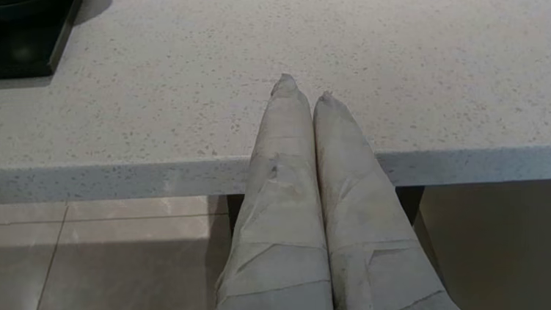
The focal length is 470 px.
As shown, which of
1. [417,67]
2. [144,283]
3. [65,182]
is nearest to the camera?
[65,182]

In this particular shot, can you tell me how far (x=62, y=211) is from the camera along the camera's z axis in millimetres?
1354

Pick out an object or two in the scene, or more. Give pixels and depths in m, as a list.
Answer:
- counter (386, 23): 0.427 m

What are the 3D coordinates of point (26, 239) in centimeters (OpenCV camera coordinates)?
(-68.7, 23.1, 128.9)

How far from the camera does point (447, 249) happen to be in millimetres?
1079

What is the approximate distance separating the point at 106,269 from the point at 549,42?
1144 millimetres

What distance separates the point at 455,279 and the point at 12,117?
96.3 cm

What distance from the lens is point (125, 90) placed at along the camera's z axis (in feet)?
1.20

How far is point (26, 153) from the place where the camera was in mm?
319

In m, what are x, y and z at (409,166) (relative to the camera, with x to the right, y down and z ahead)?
(0.090, 0.008, 0.319)

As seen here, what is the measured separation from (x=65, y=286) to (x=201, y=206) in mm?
409

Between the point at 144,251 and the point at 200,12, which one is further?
the point at 144,251

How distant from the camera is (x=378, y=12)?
1.450 feet

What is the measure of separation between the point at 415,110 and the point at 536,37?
0.515 ft

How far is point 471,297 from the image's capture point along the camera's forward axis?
3.190 feet

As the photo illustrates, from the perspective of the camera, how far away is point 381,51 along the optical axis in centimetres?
39.5

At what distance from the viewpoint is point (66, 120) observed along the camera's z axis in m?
0.34

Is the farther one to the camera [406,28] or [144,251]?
[144,251]
